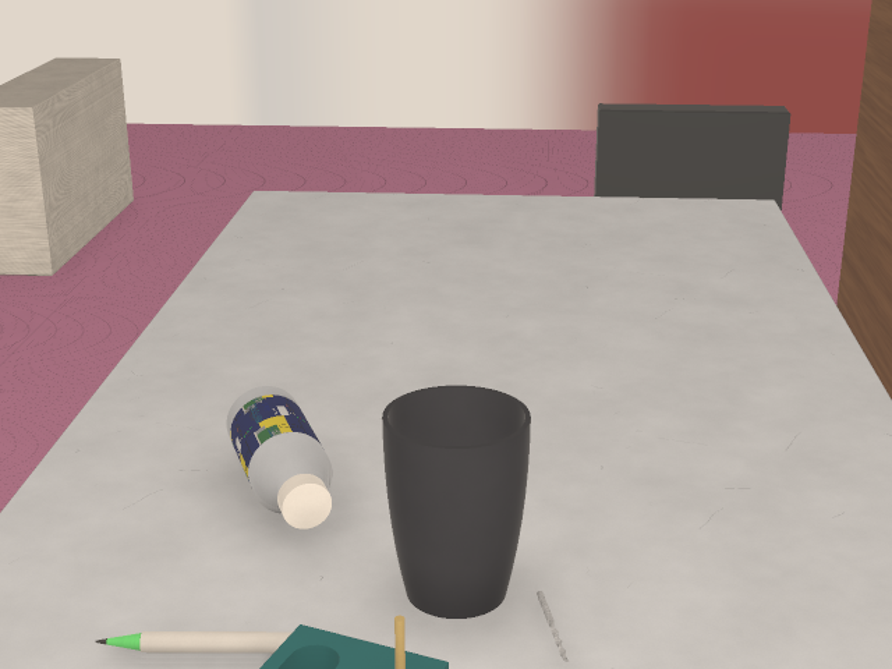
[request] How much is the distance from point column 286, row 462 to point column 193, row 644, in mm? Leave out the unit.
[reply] 143
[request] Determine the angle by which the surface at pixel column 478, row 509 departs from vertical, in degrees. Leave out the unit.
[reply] 4
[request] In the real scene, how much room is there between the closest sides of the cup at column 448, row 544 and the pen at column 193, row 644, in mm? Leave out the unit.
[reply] 53
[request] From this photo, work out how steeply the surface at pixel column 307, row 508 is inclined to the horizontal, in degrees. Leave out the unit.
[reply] 90
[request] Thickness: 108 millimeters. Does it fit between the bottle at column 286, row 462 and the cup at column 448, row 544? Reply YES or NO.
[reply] NO
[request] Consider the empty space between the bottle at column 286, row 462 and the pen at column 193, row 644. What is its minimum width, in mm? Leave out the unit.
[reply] 98
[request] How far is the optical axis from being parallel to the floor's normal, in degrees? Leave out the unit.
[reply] 68
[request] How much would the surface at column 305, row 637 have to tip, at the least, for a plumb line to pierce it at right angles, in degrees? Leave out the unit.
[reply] 0
